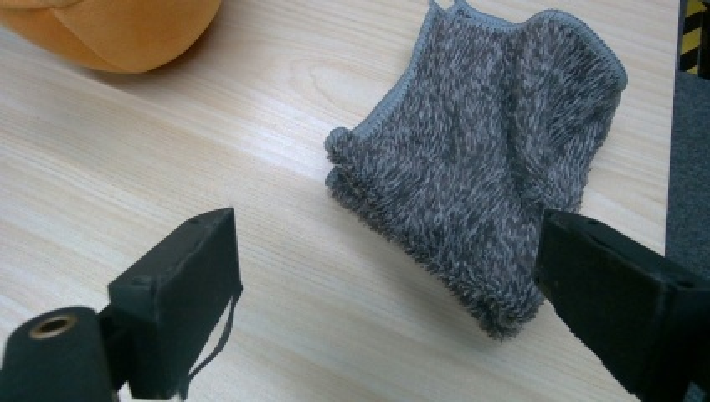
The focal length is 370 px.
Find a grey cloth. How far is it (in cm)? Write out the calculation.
Location: (493, 176)
Edge pixels: (409, 254), (584, 24)
Span in the image = √((584 − 409)² + (254 − 24)²) = 289 px
Real span ≈ 13.3 cm
Distance = focal length × real span / span in the image = 370 × 13.3 / 289 = 17.0 cm
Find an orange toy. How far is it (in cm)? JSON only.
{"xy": [118, 29], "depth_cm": 16.9}
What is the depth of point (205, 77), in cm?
22.2
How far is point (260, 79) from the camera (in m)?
0.22
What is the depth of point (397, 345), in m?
0.16
